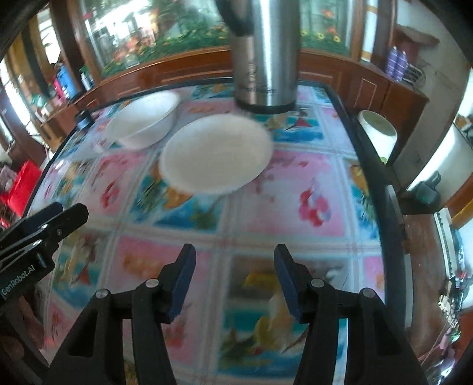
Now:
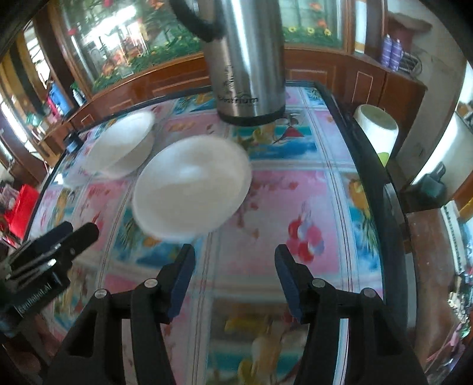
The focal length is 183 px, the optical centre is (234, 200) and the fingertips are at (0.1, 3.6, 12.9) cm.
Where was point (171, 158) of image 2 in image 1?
[197, 131]
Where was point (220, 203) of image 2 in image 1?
[240, 172]
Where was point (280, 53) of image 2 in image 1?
[297, 53]
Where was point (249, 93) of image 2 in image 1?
[268, 84]
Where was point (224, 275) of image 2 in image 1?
[244, 233]
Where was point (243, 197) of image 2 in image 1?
[261, 168]
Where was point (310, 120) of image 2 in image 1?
[317, 114]
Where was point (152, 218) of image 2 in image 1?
[177, 182]
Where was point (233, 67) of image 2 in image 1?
[256, 60]
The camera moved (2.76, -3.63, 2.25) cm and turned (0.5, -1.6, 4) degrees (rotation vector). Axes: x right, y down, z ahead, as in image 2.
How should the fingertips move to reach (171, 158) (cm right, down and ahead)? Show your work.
Match in image 1: (197, 131)
Lens distortion: small
Corrected for the turn = (197, 131) rotated by (-0.5, 1.6, -4) degrees = (198, 136)
Disparity in x = 198 - 171 = 27 px
Pixels from centre = 198 - 234 = -36 px
Depth = (focal length * move right - pixels from centre * move ahead) / disparity = (183 * 2.76 - (-36) * 2.25) / 27 = (505.08 - (-81)) / 27 = 586.08 / 27 = 21.7 cm
Right of the camera ≈ -8.0 cm
Down from the camera ≈ -5.3 cm
Offset = (right, down, depth) - fingertips = (-8.0, -5.3, 21.7) - (0.1, 3.6, 12.9) = (-8.1, -8.9, 8.8) cm
Is that point where the fingertips would close? no
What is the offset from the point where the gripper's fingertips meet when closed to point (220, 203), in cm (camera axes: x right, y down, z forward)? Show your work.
Match in image 1: (240, 172)
Lens distortion: small
Corrected for the turn = (240, 172) rotated by (-0.5, 1.6, -4) degrees = (243, 173)
Disparity in y = 173 - 203 = -30 px
Pixels from centre = 173 - 200 = -27 px
Depth = (focal length * move down - pixels from centre * move ahead) / disparity = (183 * (-3.63) - (-27) * 2.25) / (-30) = (-664.29 - (-60.75)) / (-30) = -603.54 / (-30) = 20.1 cm
Right of the camera = (x - centre x) * depth / focal length = (220 - 234) * 20.1 / 183 = -1.5 cm
Down from the camera = (y - centre y) * depth / focal length = (203 - 200) * 20.1 / 183 = 0.3 cm
Offset = (right, down, depth) - fingertips = (-1.5, 0.3, 20.1) - (0.1, 3.6, 12.9) = (-1.6, -3.3, 7.2) cm
Is that point where the fingertips would close? no
